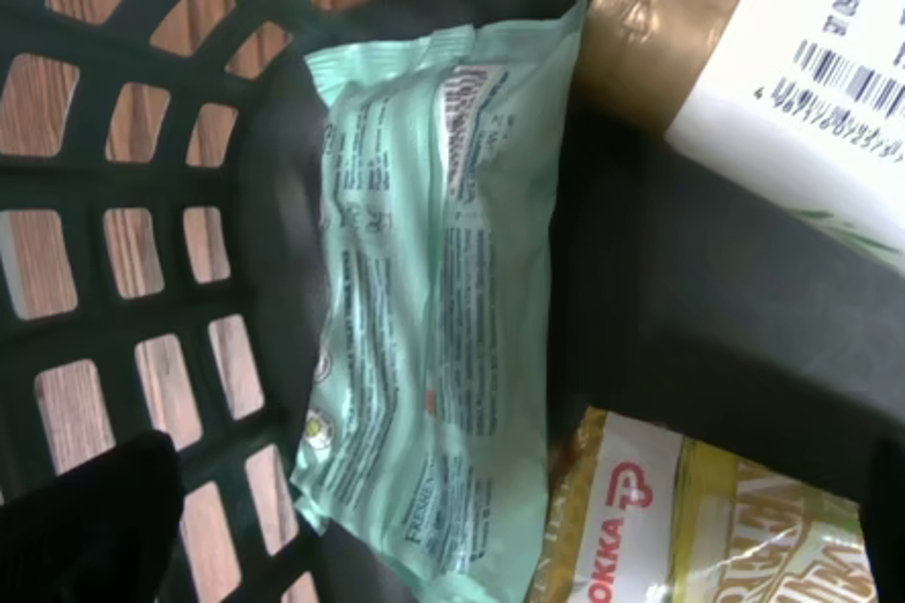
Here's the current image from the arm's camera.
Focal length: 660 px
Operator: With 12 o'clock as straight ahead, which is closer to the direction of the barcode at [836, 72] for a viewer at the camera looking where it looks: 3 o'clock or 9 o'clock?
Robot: 3 o'clock
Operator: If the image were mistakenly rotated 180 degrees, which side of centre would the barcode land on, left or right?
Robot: left
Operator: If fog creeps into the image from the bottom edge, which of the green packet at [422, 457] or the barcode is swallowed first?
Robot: the green packet
